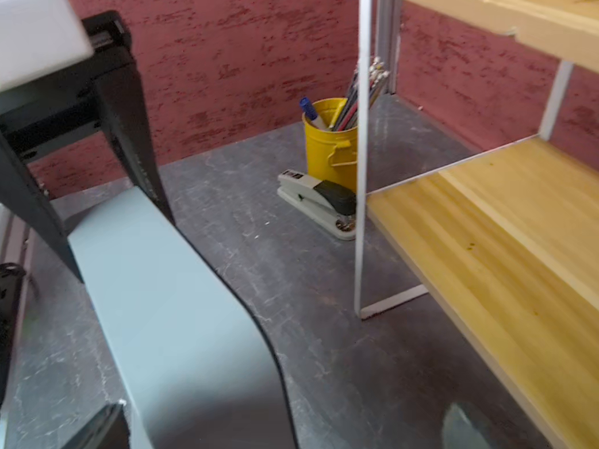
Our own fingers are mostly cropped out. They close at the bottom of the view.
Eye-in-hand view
How much lateral travel brings the tool tip in line with the stapler in m?
Approximately 0.056 meters right.
